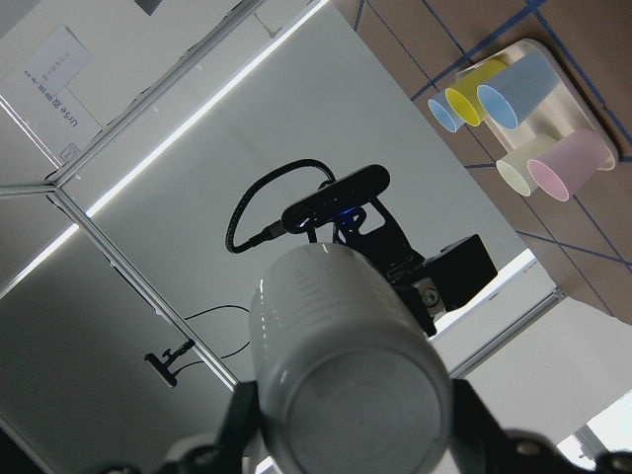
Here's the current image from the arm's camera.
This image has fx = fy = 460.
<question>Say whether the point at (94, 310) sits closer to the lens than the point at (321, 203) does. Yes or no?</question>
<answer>No.</answer>
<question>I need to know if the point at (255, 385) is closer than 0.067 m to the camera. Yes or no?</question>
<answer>No.</answer>
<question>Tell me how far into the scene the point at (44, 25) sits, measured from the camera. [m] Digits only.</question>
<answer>2.32</answer>
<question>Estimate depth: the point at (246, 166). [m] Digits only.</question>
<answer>2.44</answer>
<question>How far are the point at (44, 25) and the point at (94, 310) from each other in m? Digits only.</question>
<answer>1.49</answer>
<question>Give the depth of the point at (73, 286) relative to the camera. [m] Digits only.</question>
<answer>2.43</answer>
